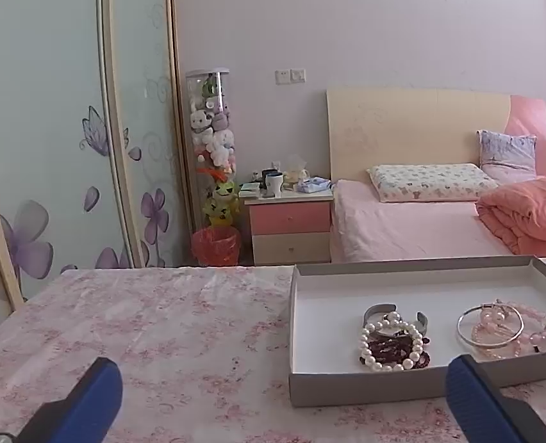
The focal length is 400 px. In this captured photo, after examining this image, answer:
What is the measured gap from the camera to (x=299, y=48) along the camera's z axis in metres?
2.18

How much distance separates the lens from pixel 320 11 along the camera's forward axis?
82.85 inches

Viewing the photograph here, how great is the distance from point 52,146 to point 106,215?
0.41 metres

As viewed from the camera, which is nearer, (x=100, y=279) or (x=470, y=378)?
(x=470, y=378)

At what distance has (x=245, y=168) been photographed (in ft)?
7.88

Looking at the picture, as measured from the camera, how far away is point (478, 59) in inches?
82.20

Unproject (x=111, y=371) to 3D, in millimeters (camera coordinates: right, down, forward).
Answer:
(-46, 42, 99)

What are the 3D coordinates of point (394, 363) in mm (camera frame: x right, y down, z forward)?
(108, 126, 323)

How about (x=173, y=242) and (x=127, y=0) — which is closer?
(x=127, y=0)

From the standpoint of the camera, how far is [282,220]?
210.5cm

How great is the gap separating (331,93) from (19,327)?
207.7cm

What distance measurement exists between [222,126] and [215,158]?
186 millimetres

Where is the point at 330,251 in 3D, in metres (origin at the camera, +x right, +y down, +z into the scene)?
(0.312, 0.161, 2.128)

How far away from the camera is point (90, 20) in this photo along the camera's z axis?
1283mm

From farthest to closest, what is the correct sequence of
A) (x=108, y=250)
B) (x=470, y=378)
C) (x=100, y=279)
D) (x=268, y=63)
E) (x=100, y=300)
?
1. (x=268, y=63)
2. (x=108, y=250)
3. (x=100, y=279)
4. (x=100, y=300)
5. (x=470, y=378)

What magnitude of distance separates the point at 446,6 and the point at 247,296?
7.806 feet

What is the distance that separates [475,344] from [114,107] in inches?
60.69

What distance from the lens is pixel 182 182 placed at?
2364 mm

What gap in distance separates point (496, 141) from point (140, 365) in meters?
2.31

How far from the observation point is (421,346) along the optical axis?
32.2 cm

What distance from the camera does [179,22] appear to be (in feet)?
7.11

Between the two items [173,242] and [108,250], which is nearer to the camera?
[108,250]

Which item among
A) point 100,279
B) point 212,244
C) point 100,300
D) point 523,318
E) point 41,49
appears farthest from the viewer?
point 212,244
